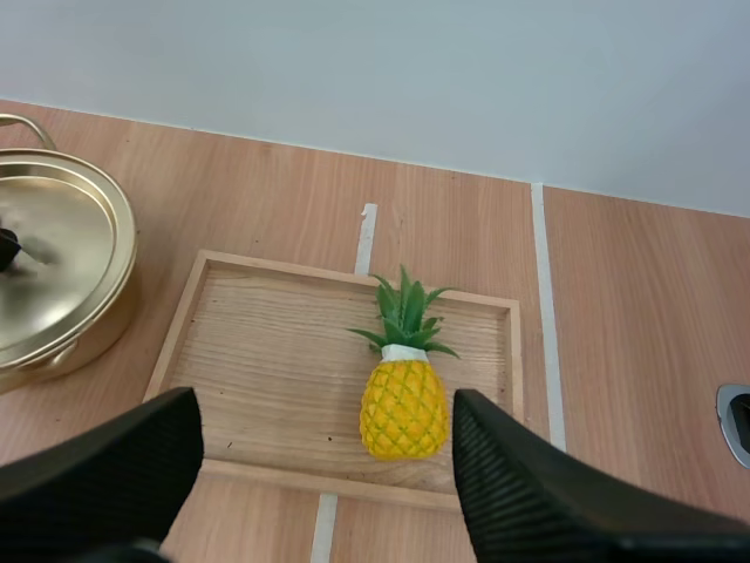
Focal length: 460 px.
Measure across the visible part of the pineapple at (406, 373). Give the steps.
Real span ≈ 11.1 cm
Edge pixels: (399, 291), (414, 457)
Span in the image = √((414 − 399)² + (457 − 291)²) = 167 px
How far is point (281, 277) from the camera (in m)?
0.364
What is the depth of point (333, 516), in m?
0.300
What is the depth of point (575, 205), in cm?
45.2
